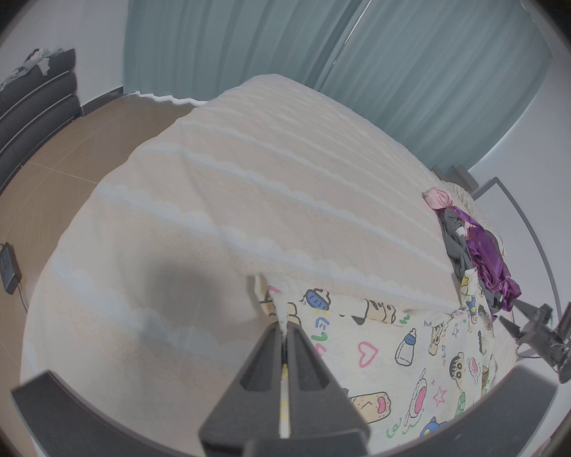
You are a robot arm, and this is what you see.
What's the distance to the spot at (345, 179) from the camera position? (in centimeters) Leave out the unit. 25
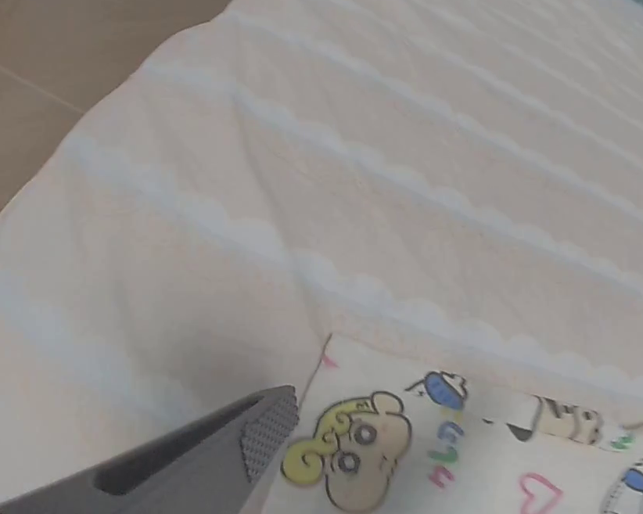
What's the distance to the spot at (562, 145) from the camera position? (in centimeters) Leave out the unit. 28
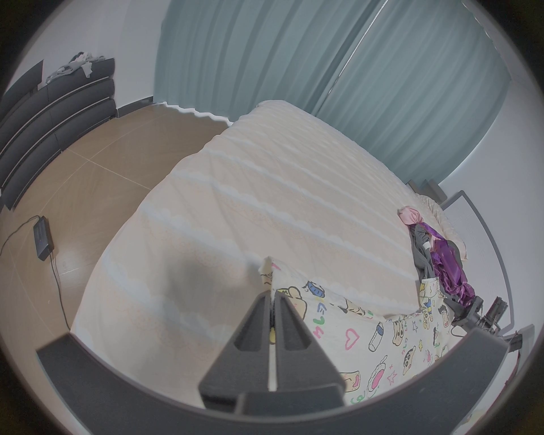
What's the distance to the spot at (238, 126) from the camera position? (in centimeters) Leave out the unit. 34
